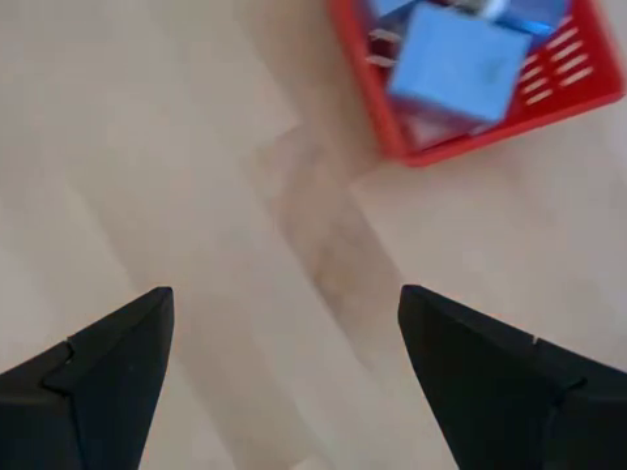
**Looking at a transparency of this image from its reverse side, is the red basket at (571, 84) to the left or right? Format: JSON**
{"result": "left"}

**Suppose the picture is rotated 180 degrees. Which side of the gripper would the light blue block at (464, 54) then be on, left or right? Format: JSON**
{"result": "left"}

